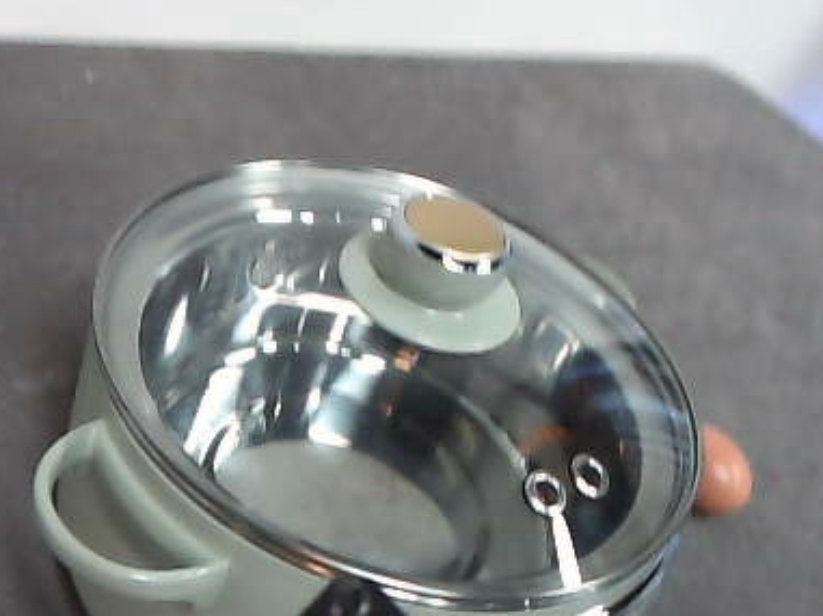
[request] If this image were shown on a transparent display and viewed from its back, is the lid seen at (x=366, y=381) to the left or right of the egg seen at (x=726, y=476)?
[reply] right
[request] If this shot were displayed mirrored, like a selfie preview, is the egg seen at (x=726, y=476) on the left or right of the lid seen at (x=366, y=381)?
[reply] left
